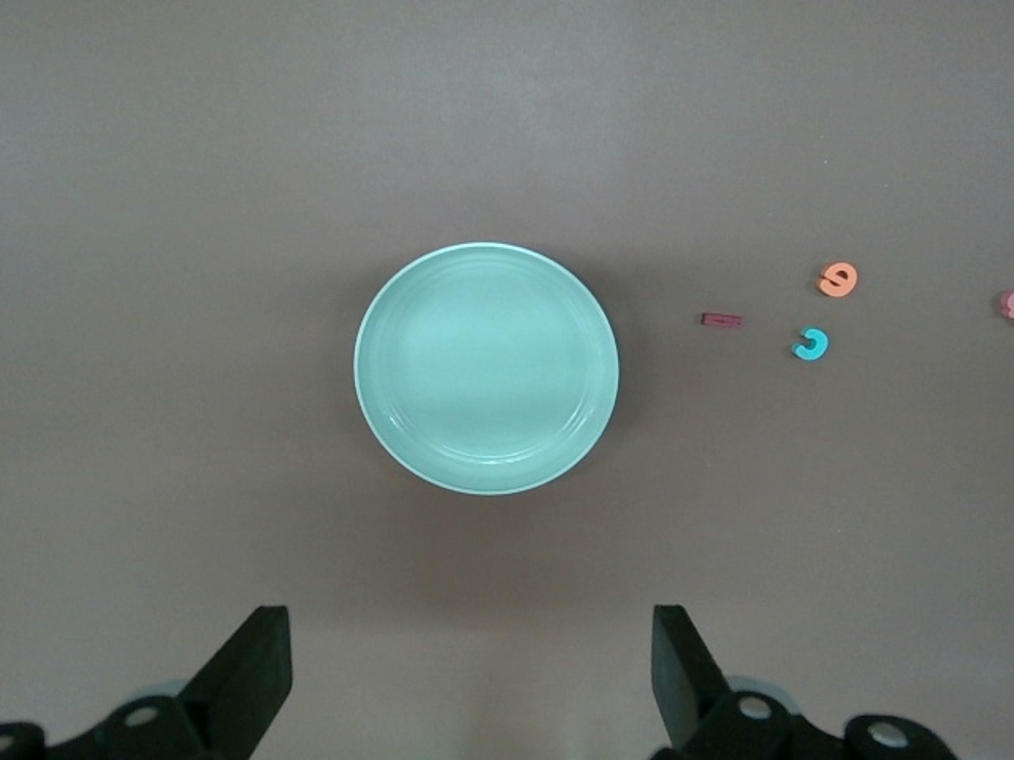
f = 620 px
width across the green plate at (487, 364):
7.7in
